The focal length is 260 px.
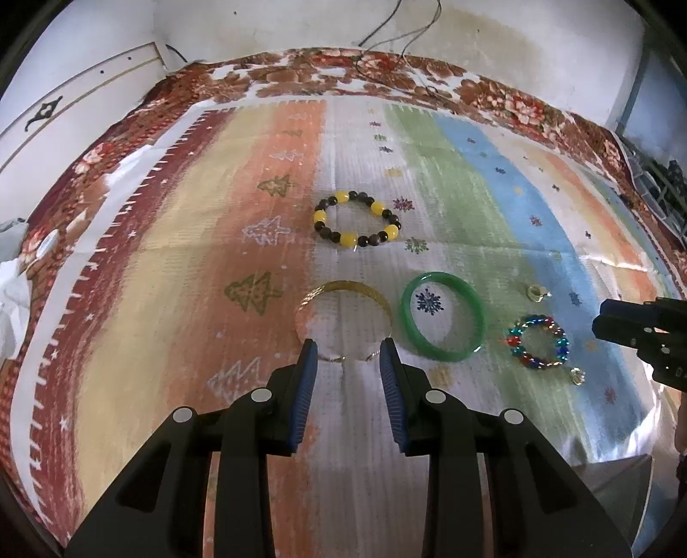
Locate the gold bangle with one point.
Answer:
[344, 309]

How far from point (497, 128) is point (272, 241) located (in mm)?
636

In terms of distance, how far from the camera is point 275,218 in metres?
0.23

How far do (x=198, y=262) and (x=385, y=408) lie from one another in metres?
0.18

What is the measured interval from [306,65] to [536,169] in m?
0.71

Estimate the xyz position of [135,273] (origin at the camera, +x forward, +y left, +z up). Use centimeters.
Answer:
(18.5, 19.5, 0.9)

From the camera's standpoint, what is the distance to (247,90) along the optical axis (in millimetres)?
495

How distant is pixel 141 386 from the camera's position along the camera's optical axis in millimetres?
129

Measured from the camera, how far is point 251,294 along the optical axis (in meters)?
0.18

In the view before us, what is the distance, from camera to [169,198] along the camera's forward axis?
24.9 centimetres

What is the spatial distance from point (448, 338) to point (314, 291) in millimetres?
104

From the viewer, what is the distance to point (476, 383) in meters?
0.16

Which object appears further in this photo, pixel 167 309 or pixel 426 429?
pixel 167 309

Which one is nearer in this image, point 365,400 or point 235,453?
point 235,453

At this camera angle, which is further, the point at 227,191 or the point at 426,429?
the point at 227,191

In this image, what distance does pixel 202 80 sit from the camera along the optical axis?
1.737 feet

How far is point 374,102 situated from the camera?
46.6 centimetres

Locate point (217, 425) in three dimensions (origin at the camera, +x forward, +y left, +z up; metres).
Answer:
(0.066, 0.040, -0.044)
